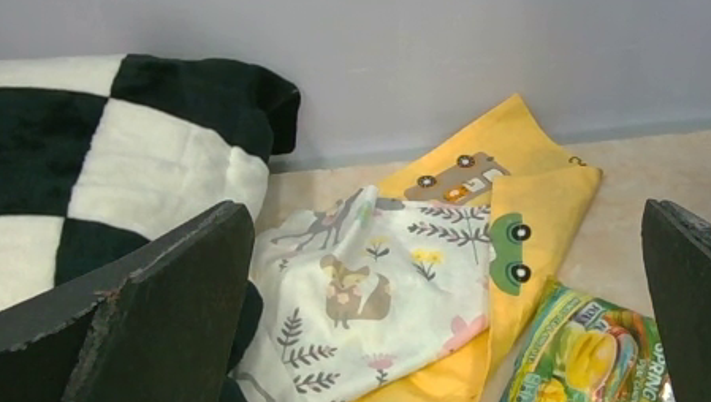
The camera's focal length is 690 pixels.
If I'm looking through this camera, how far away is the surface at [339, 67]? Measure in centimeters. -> 67.4 centimeters
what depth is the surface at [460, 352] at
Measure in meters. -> 0.538 meters
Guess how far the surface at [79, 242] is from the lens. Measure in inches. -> 15.9 inches
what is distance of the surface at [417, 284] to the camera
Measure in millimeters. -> 568 millimeters
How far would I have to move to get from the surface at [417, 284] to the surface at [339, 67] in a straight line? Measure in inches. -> 9.3 inches
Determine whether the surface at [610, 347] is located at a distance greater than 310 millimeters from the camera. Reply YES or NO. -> YES
